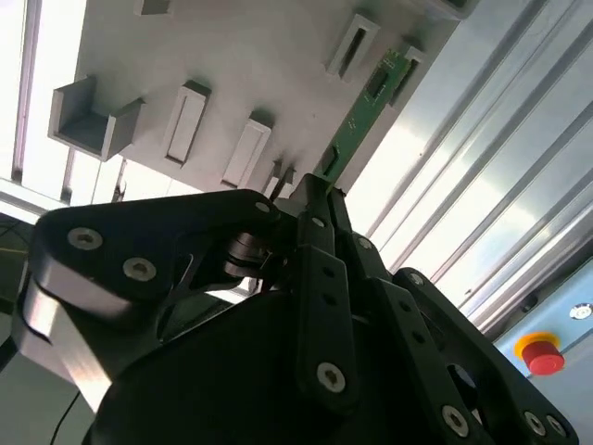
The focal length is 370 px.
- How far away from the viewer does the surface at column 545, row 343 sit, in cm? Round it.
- 31 cm
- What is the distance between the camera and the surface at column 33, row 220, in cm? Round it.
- 32 cm
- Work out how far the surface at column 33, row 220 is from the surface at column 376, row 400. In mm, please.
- 346 mm
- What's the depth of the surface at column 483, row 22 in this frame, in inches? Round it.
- 9 in
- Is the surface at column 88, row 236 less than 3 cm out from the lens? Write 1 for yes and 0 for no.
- 0
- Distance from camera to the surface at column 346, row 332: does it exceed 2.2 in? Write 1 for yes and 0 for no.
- 1
